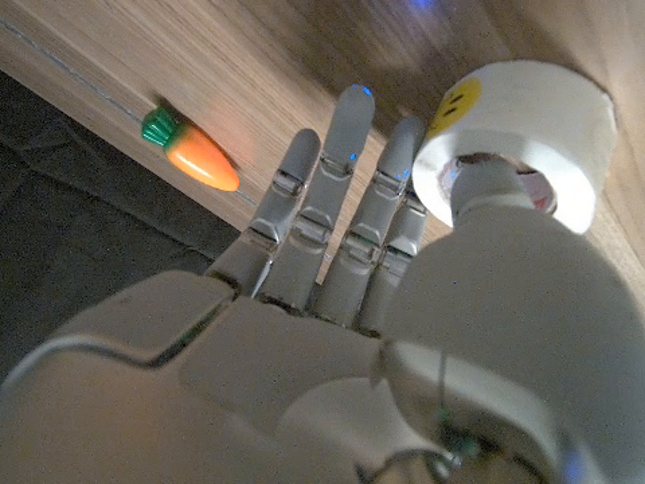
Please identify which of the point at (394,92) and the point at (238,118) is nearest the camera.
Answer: the point at (394,92)
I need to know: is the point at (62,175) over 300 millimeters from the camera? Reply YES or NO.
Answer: YES
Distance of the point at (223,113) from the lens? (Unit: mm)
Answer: 243 millimeters
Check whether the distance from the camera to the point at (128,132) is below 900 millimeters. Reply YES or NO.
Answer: YES
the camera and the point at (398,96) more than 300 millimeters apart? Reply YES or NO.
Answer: NO
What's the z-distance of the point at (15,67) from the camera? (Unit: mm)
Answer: 461 millimeters
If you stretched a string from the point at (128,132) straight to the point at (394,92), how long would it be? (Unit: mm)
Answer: 435 millimeters
